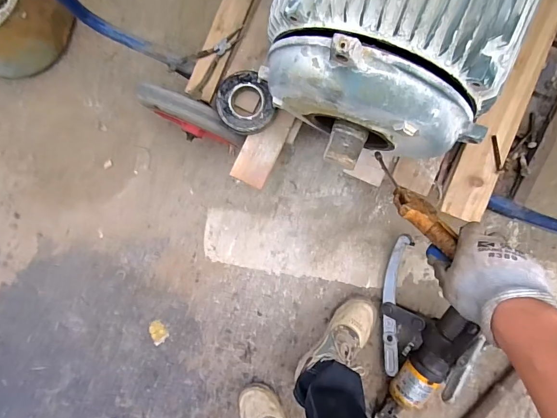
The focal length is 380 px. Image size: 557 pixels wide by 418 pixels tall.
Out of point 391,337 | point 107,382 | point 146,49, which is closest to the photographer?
point 146,49

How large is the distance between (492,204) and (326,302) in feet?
1.61

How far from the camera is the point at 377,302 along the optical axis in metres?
1.03

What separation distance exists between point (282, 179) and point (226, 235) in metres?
0.22

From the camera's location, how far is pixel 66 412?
1.11m

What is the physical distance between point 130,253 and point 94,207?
17.3 centimetres

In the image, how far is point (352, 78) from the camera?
1.406ft

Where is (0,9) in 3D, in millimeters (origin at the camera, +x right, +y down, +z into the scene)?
(-689, -492, 970)

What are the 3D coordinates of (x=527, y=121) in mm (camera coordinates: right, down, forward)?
(491, -172, 747)

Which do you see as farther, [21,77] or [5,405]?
[5,405]

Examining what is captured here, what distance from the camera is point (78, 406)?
3.636 ft

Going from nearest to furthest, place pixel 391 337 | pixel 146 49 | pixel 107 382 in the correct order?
pixel 146 49
pixel 391 337
pixel 107 382

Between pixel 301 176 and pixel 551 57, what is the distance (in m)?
0.59

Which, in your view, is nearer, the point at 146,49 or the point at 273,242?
the point at 146,49

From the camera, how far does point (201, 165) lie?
1060mm

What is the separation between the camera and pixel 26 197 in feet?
3.82

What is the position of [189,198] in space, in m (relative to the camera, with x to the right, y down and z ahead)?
(-0.247, -0.029, 1.072)

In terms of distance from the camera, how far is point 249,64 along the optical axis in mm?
734

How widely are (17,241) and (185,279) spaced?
1.716 feet

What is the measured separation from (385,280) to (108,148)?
853 mm

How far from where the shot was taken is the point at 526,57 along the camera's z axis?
2.279 feet

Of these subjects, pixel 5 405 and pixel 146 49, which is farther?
pixel 5 405

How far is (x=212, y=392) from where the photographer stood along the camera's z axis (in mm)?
1056
